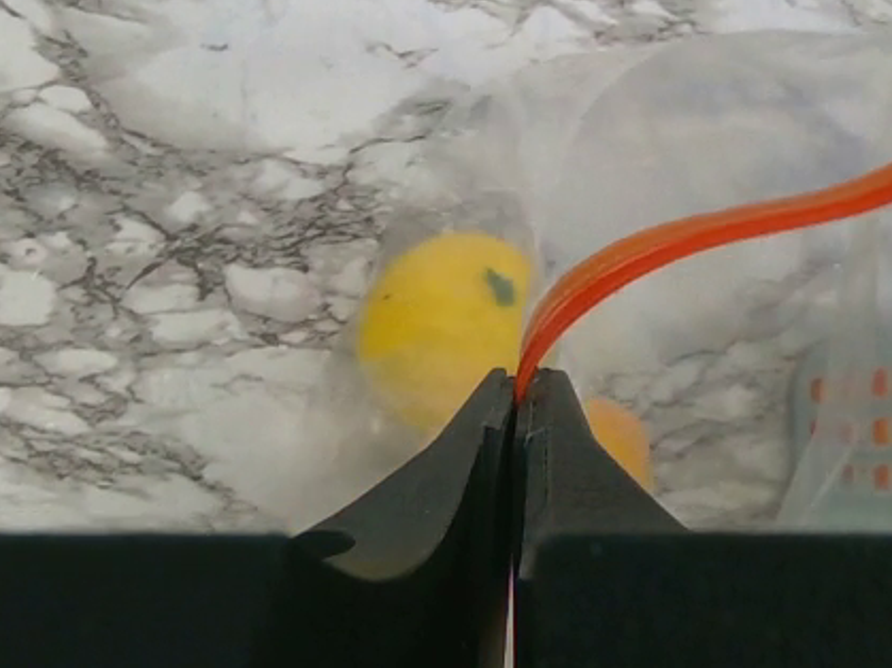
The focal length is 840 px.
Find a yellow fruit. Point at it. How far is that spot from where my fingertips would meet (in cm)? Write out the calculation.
Where the fingertips would meet: pixel (522, 387), depth ≈ 14.9 cm
Yellow fruit: pixel (439, 324), depth ≈ 30.9 cm
Ahead = object depth - fingertip depth = 30.9 - 14.9 = 16.0 cm
Right of the fingertips ≈ -3.9 cm
Down from the fingertips ≈ -0.3 cm
Straight-line distance = sqrt(ahead^2 + right^2 + down^2) = sqrt(16.0^2 + (-3.9)^2 + (-0.3)^2) = 16.5 cm
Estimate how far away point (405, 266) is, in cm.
31.9
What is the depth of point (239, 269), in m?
0.345
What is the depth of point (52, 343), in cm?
31.1
